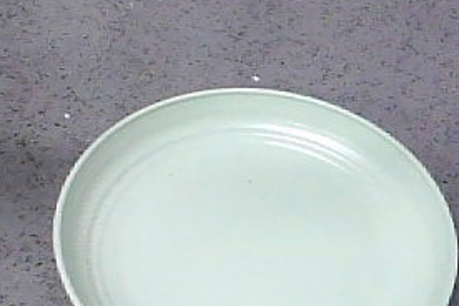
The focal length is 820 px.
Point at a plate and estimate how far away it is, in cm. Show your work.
Pixel: (256, 245)
Edges: (55, 247), (456, 247)
Size in the image = 456 - 55 = 401 px
Physical size ≈ 19.3 cm
Distance = focal length * physical size / size in the image = 820 * 19.3 / 401 = 39.5 cm
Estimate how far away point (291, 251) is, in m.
0.420
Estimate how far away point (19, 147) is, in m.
0.468
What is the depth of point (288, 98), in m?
0.472
